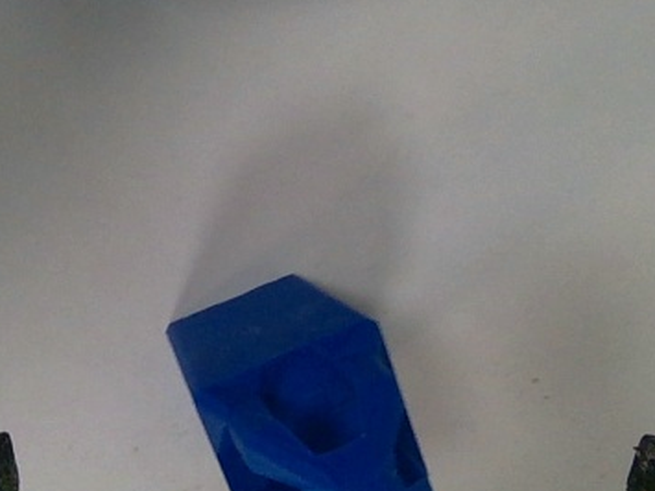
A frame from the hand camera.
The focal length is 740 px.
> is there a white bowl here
No.
